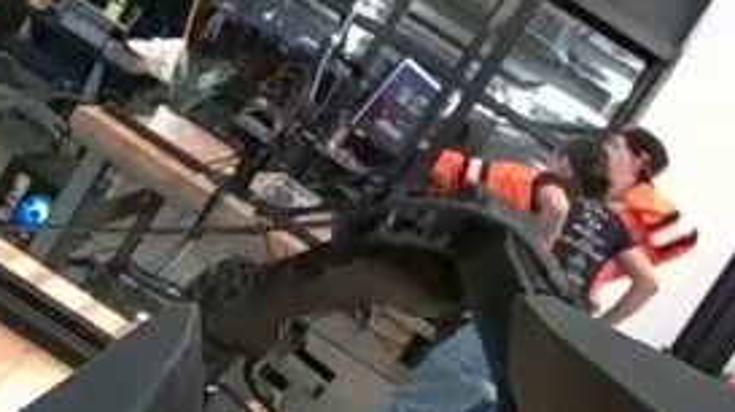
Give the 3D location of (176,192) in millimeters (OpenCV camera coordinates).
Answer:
(-447, -31, 1991)

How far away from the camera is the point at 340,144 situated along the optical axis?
11.690 feet

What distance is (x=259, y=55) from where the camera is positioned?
14.693 feet

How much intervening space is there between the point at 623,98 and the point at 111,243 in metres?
2.935

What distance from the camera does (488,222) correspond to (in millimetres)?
455

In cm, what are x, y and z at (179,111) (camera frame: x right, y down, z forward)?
(-53.8, -26.7, 242.6)

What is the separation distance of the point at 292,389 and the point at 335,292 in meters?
2.976

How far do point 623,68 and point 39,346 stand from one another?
444.7cm

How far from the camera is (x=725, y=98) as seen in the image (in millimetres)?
4430

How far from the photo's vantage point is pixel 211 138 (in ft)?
7.748

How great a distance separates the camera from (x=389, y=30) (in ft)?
14.953

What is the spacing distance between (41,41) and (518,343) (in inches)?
177.66

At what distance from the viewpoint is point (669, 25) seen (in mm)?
4766

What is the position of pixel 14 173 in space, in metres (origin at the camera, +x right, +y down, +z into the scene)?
(-1.097, -0.099, 2.603)

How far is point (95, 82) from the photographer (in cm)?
414.0

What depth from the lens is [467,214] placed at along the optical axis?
467mm
